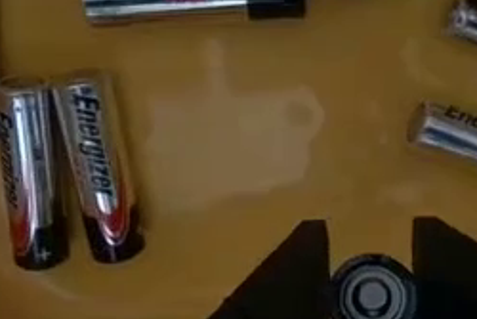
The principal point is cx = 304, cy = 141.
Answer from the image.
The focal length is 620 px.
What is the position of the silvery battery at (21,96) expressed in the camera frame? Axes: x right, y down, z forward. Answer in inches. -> (-2.6, -0.4, 5.7)
